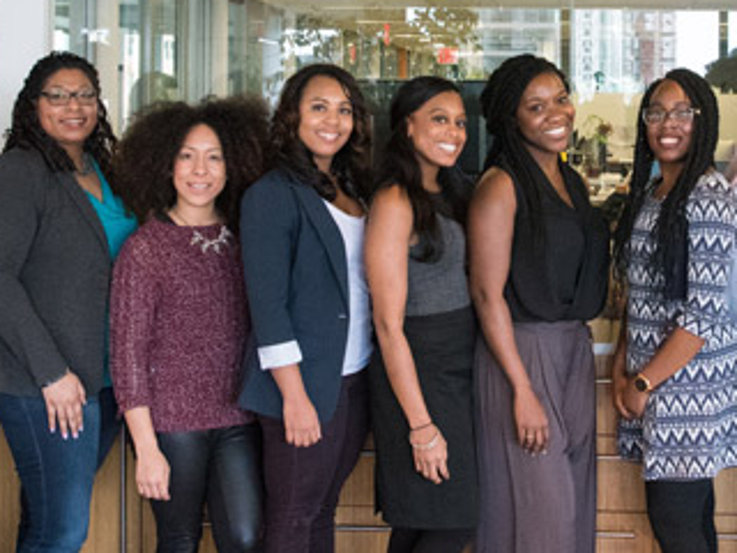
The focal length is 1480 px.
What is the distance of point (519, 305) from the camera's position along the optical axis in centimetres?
341

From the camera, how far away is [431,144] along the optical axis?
3.39m

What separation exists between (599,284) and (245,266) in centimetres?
83

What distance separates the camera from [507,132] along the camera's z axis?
11.1ft

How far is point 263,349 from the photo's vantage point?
11.0 ft

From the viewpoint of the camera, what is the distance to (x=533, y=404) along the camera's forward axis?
339 cm

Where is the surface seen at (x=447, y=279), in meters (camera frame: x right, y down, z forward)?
(0.18, 0.01, 3.41)

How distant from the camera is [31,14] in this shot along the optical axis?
4580mm

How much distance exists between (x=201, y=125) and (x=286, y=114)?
0.65ft

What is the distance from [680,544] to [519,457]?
45cm

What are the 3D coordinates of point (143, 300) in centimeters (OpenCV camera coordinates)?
(-51, 6, 344)

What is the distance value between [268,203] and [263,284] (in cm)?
18

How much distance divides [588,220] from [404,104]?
1.64ft

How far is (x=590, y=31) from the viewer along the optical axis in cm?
542

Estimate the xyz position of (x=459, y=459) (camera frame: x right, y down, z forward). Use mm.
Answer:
(213, 427, 3430)

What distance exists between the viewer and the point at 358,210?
11.6ft

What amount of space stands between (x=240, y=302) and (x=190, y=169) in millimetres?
335

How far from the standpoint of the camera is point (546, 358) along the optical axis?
3.44 meters
